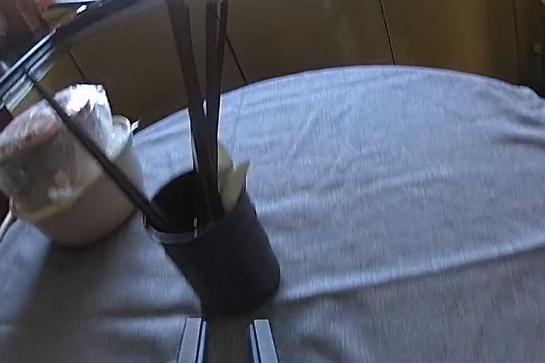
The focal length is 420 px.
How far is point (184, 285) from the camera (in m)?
0.389
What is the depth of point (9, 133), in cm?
44.2
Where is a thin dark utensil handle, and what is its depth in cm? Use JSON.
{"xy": [152, 212], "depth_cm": 31.1}
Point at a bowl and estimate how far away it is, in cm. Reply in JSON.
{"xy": [99, 209], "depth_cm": 45.8}
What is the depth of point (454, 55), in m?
1.010
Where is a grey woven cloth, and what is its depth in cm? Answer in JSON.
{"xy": [477, 280], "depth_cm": 27.2}
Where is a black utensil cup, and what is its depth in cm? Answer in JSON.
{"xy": [227, 261], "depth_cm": 29.9}
